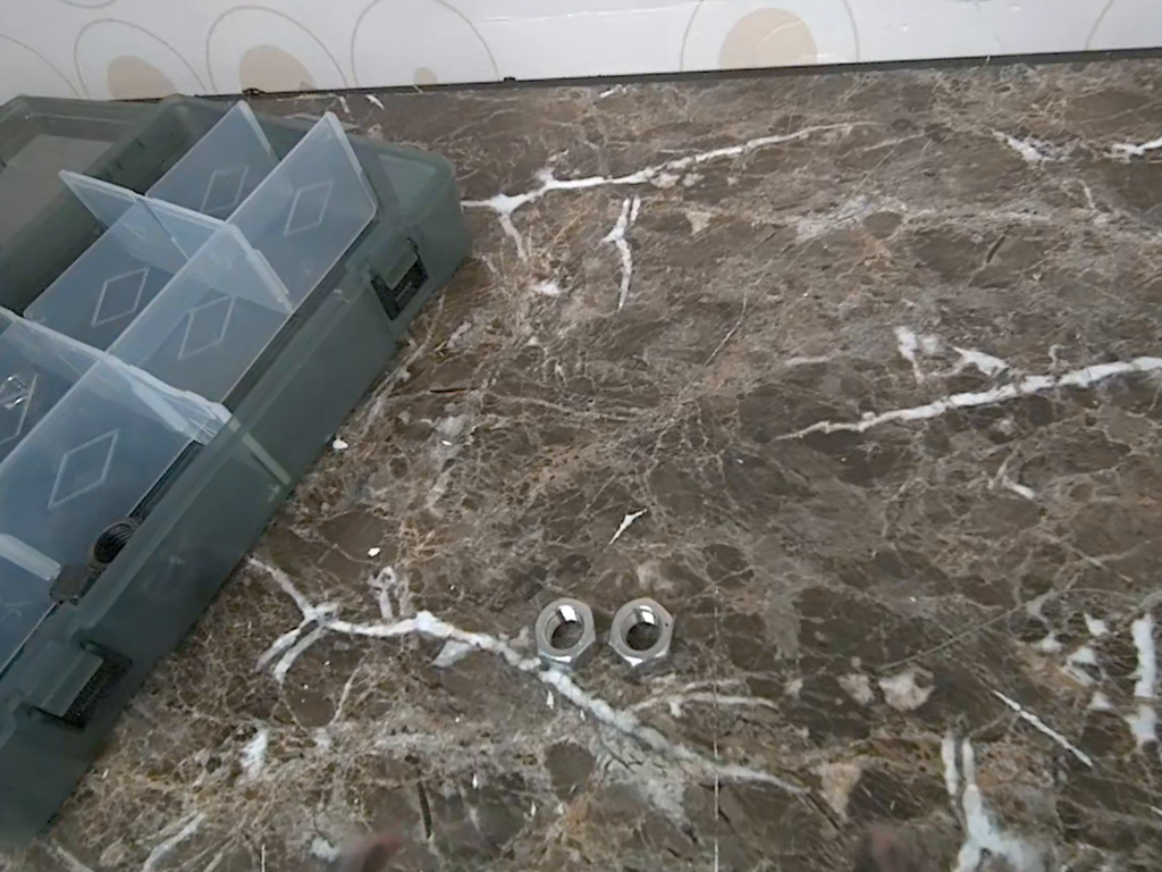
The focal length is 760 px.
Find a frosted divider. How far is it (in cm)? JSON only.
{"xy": [212, 178], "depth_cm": 38.4}
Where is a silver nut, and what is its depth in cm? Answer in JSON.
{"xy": [643, 628], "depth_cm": 26.9}
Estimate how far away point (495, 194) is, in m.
0.410
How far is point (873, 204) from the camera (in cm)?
35.9
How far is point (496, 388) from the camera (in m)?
0.338
